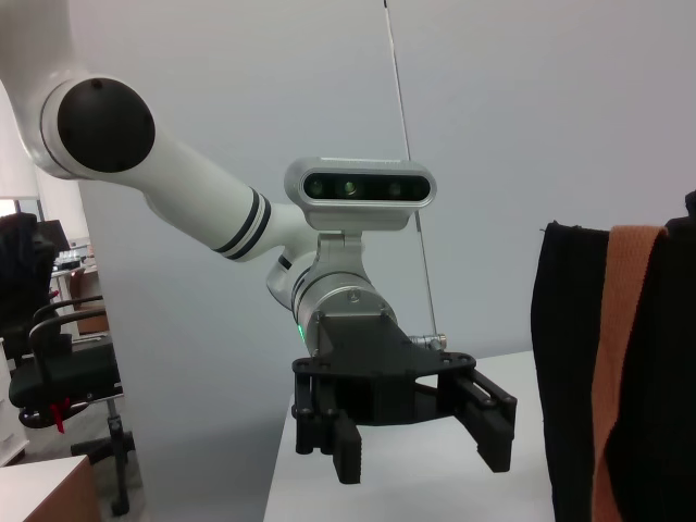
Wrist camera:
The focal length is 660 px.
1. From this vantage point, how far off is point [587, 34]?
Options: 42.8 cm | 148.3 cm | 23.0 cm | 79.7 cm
79.7 cm
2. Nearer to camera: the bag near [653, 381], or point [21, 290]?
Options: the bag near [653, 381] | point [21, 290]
the bag near [653, 381]
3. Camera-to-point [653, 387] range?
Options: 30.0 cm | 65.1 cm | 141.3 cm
30.0 cm
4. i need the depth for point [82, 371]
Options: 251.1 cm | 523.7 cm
251.1 cm
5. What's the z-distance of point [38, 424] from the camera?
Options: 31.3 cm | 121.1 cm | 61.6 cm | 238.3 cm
238.3 cm
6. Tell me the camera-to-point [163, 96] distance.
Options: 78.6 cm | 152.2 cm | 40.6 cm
78.6 cm
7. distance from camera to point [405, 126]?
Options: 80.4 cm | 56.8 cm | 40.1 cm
80.4 cm
